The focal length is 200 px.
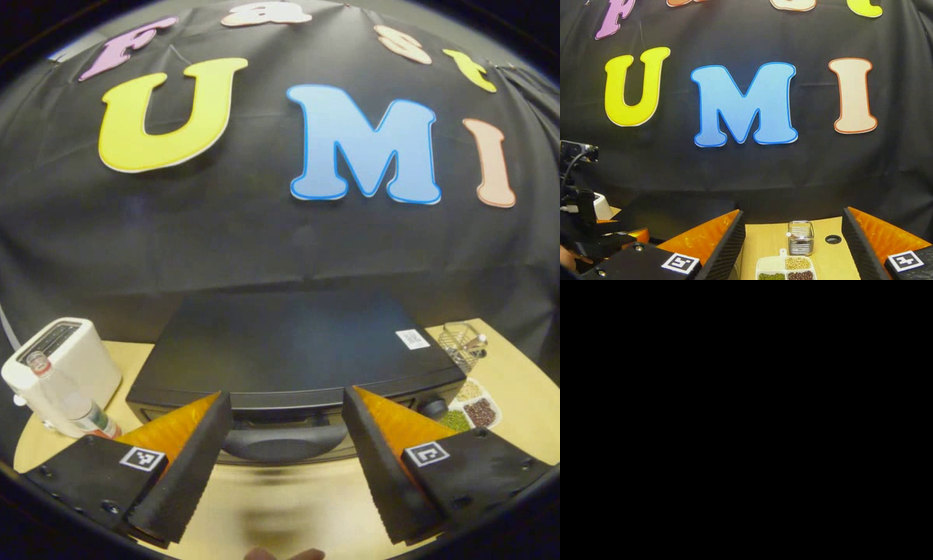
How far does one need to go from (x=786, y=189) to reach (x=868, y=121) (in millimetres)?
400

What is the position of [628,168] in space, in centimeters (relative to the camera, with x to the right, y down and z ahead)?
(-49.4, 13.6, 70.8)

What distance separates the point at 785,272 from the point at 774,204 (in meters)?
0.304

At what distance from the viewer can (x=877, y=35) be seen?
0.542 metres

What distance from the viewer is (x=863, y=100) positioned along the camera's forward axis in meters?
0.589

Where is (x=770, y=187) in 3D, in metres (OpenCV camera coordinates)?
(0.080, 0.188, 0.677)

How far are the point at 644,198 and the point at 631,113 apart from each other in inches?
15.00

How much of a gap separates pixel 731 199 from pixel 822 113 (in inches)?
18.46

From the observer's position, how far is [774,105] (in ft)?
2.059

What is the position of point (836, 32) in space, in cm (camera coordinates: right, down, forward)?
(30.5, -44.4, 56.5)

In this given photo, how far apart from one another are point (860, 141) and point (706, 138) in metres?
0.540

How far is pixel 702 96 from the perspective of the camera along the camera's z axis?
0.643m

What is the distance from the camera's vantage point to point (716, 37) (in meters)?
0.608

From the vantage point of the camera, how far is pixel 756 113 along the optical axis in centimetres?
64.1

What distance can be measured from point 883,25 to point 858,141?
0.559 metres

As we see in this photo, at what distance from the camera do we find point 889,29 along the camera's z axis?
52.3 centimetres

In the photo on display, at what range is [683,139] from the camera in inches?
26.59

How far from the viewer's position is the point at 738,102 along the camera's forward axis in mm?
636
